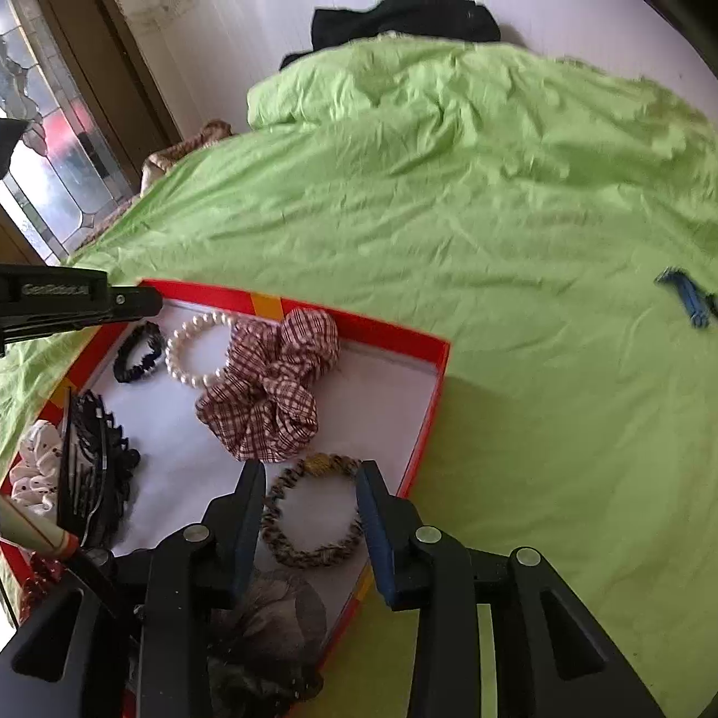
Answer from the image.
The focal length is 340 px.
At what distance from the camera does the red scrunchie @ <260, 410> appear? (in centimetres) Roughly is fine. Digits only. 18
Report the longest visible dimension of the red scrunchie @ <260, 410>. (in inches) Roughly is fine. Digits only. 4
